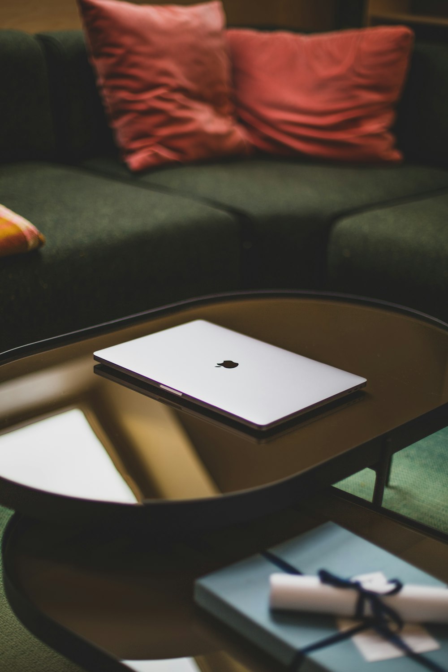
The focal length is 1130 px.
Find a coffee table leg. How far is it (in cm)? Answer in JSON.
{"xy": [382, 474], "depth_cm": 147.1}
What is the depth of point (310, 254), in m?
2.496
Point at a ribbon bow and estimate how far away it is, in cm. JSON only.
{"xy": [368, 599], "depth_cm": 122.7}
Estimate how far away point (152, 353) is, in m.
1.613
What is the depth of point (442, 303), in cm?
221.9
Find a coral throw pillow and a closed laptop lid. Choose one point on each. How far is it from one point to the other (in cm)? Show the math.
Coral throw pillow: pixel (321, 91), depth ~ 283.3 cm
Closed laptop lid: pixel (229, 372), depth ~ 155.6 cm
Gap across the image ~ 70.7 cm
Depth gap = 283.3 - 155.6 = 127.7 cm
Total distance = sqrt(gap across the image**2 + depth gap**2) = sqrt(70.7**2 + 127.7**2) = 146.0 cm
